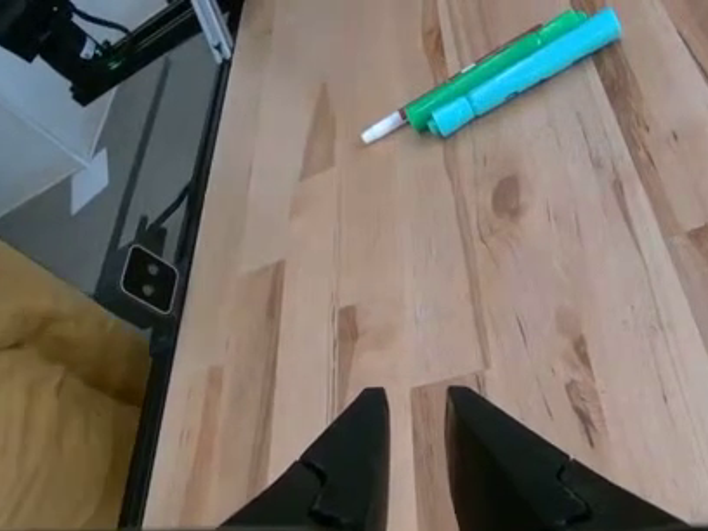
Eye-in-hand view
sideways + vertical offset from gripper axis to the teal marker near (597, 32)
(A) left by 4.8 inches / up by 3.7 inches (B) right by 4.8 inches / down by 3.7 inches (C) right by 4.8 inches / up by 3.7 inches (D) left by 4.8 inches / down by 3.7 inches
(C)

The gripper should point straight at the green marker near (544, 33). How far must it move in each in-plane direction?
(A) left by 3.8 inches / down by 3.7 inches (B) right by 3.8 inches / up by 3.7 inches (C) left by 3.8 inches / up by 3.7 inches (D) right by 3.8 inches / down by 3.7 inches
(B)

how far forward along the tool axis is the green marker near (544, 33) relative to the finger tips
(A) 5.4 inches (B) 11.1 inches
(B)

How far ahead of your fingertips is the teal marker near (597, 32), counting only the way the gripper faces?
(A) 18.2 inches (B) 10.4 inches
(B)

